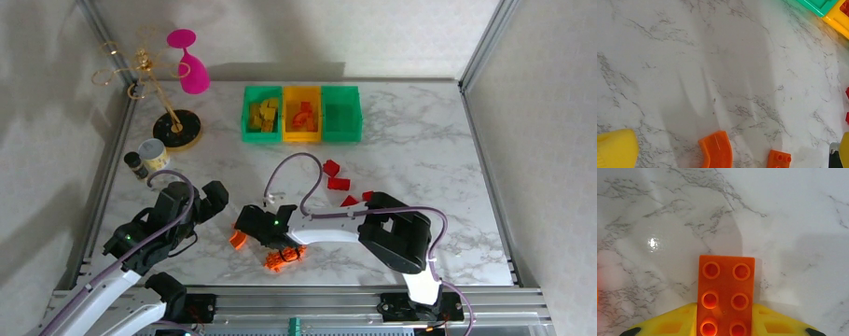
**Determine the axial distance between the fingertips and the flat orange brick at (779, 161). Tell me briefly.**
Close to 0.122 metres.

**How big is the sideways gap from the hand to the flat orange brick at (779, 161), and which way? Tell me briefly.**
0.057 metres to the right.

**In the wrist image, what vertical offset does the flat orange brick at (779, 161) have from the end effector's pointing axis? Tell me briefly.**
0.171 metres down.

